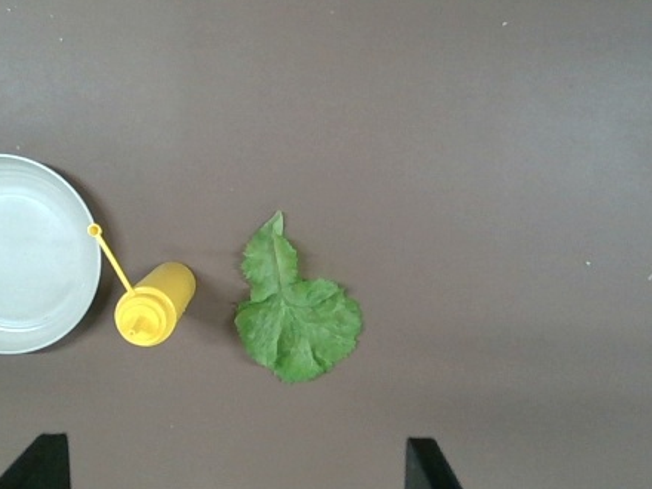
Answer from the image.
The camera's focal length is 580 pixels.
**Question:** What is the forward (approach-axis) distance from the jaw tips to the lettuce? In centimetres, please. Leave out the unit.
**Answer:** 40

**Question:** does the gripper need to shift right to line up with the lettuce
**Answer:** Yes.

